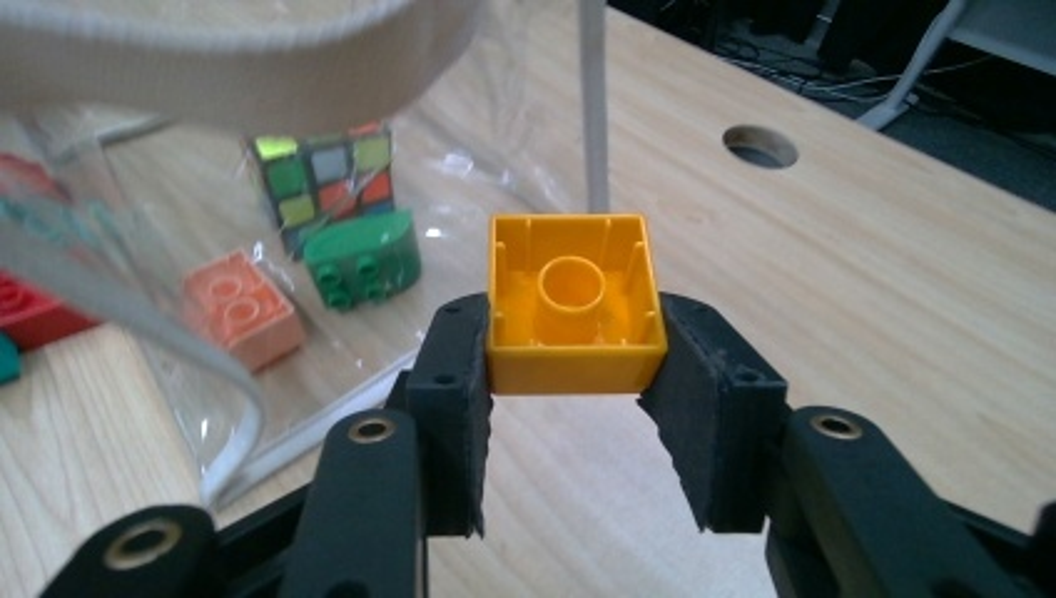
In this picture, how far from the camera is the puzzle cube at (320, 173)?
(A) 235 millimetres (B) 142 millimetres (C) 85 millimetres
(A) 235 millimetres
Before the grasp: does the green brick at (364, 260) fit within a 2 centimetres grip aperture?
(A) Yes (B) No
(B) No
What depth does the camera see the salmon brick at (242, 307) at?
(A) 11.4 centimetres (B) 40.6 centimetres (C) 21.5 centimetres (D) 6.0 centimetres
(C) 21.5 centimetres
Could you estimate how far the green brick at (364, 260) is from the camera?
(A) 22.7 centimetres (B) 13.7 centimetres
(A) 22.7 centimetres
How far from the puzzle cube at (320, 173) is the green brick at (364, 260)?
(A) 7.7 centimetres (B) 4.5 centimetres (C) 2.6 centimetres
(B) 4.5 centimetres
